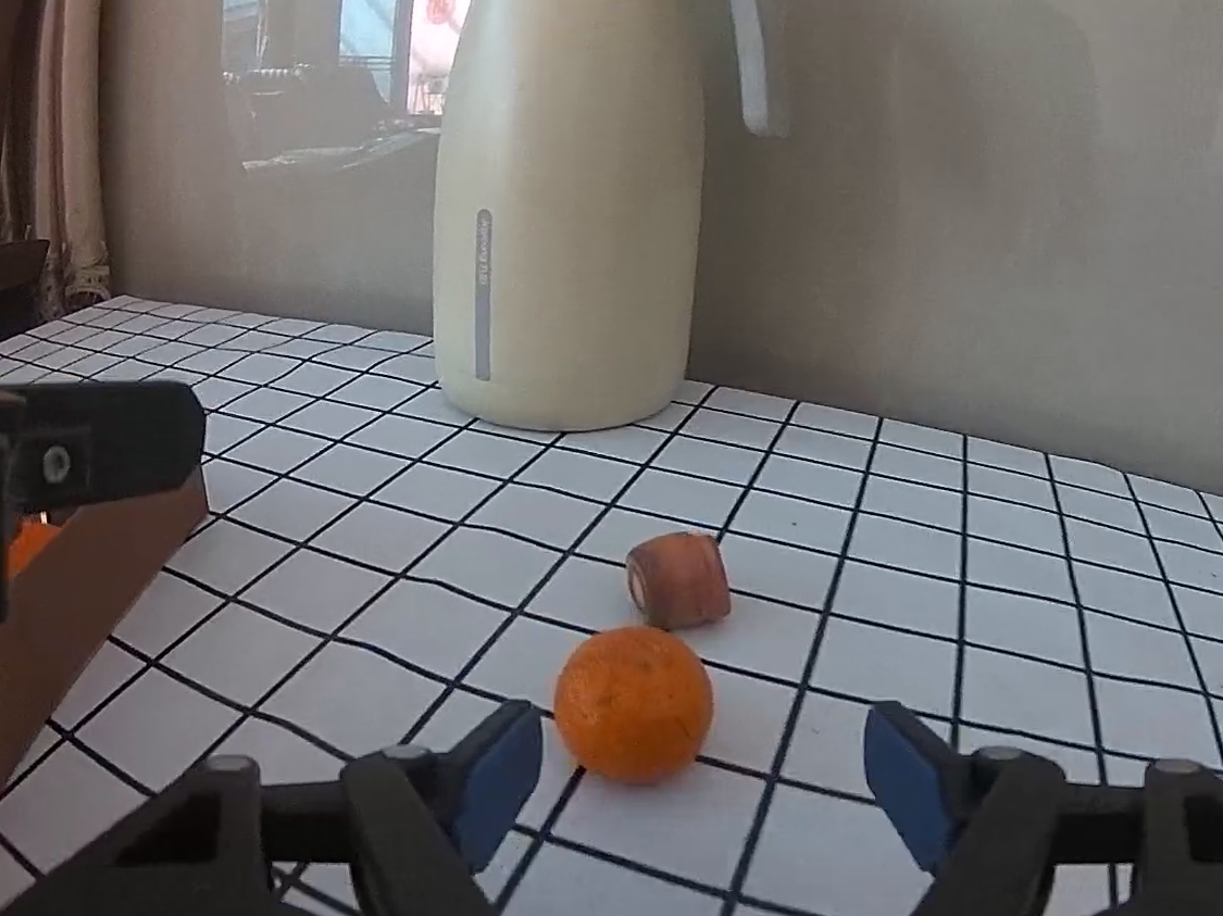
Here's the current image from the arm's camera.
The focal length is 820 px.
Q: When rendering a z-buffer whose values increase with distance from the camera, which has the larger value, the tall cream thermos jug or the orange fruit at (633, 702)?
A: The tall cream thermos jug.
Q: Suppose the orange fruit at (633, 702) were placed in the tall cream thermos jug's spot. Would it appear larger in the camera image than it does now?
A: No.
